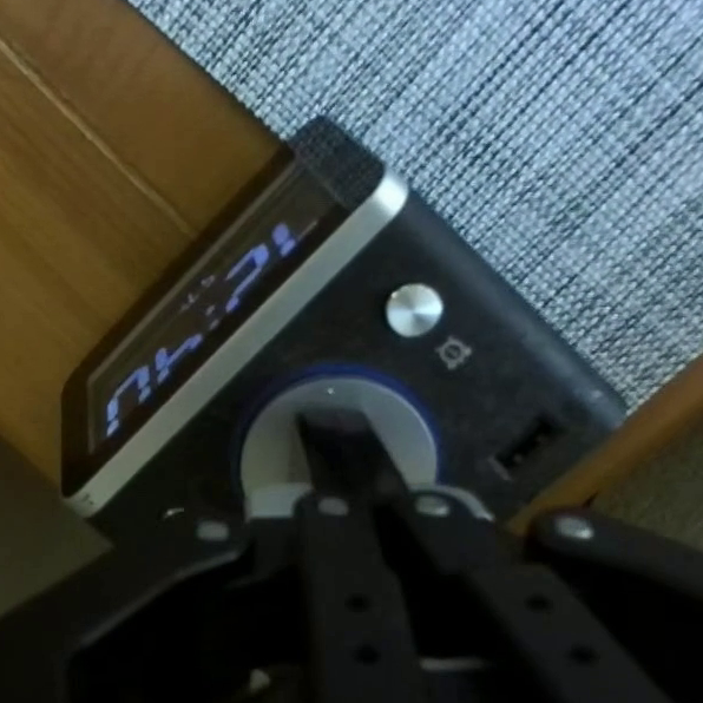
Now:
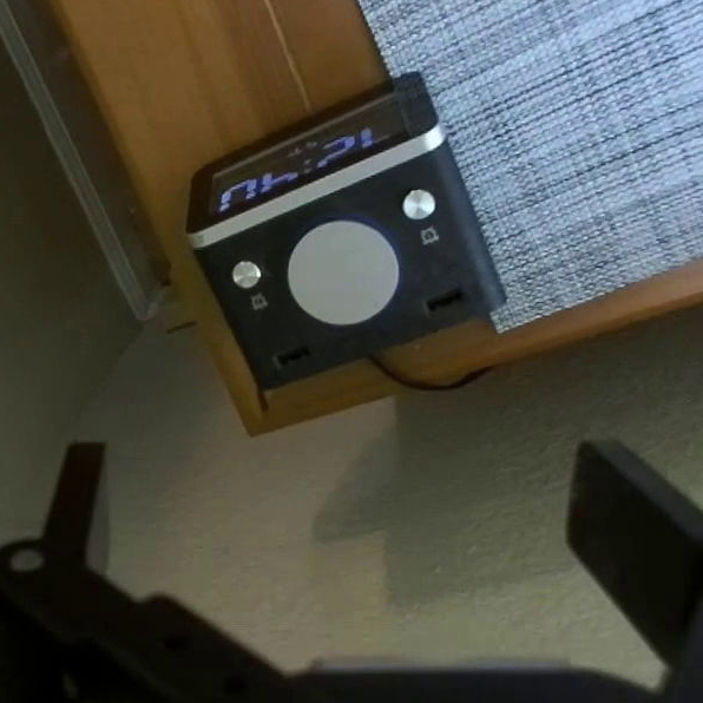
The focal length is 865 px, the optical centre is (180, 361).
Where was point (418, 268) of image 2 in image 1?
[458, 411]
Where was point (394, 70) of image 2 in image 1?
[284, 129]
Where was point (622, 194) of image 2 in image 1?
[698, 165]
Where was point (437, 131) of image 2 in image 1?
[391, 183]
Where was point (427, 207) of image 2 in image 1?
[430, 308]
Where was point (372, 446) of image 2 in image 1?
hidden
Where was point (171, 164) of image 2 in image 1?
[28, 377]
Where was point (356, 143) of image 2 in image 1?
[272, 252]
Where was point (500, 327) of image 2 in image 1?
[605, 426]
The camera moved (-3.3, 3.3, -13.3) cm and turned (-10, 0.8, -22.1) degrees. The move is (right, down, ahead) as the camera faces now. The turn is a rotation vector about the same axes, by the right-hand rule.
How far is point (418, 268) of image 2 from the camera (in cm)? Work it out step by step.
Match in image 1: (458, 411)
Lens distortion: small
Corrected for the turn = (458, 411) rotated by (10, -0.8, 22.1) degrees = (433, 362)
Disparity in y = 362 - 268 = 94 px
Pixels from centre = 362 - 361 = 1 px
Depth = (focal length · move down - pixels from centre · move ahead) / disparity = (865 · 3.3 - 1 · (-13.3)) / 94 = (2854.5 - (-13.3)) / 94 = 2867.8 / 94 = 30.5 cm
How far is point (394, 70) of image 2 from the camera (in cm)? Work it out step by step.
Match in image 1: (284, 129)
Lens distortion: small
Corrected for the turn = (284, 129) rotated by (10, -0.8, 22.1) degrees = (392, 21)
Disparity in y = 21 - 70 = -49 px
Pixels from centre = 21 - 361 = -340 px
Depth = (focal length · move down - pixels from centre · move ahead) / disparity = (865 · 3.3 - (-340) · (-13.3)) / (-49) = (2854.5 - 4522) / (-49) = -1667.5 / (-49) = 34.0 cm
